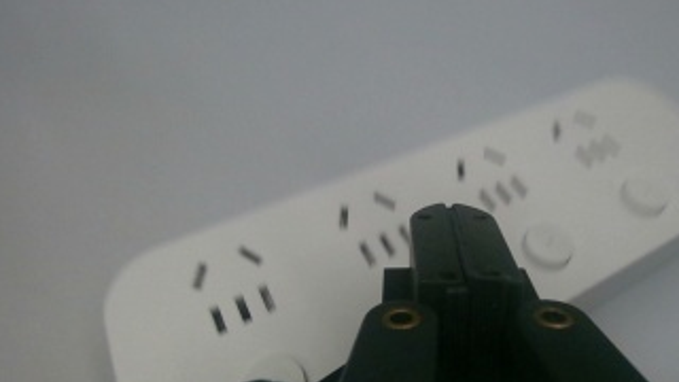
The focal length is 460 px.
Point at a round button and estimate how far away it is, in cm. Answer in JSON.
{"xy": [546, 240], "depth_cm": 13.5}
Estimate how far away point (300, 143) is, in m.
0.19
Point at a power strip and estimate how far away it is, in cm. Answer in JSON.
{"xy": [599, 177], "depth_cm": 15.1}
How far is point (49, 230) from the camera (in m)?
0.16
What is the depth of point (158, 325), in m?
0.11
